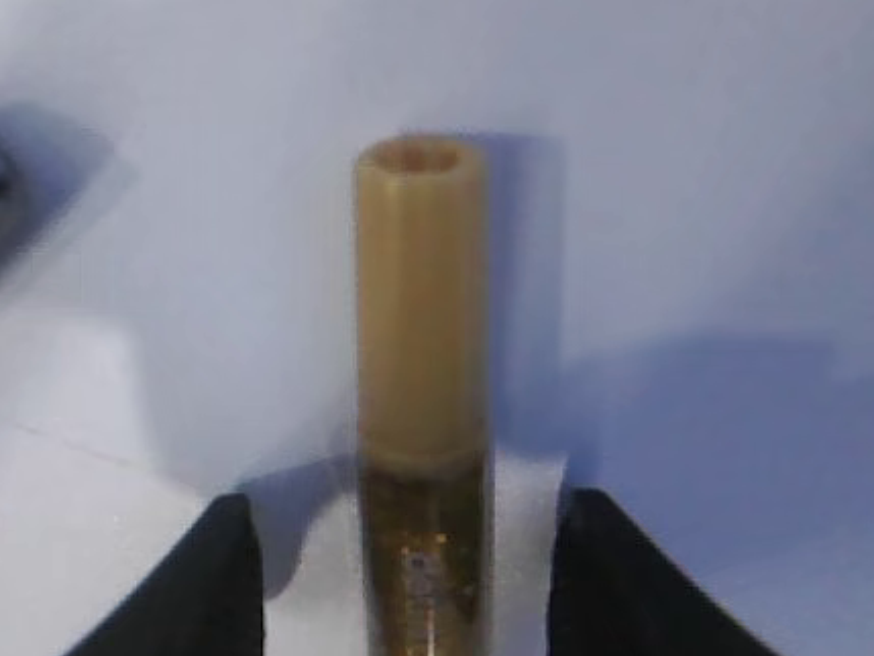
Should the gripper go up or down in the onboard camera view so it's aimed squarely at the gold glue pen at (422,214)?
Up

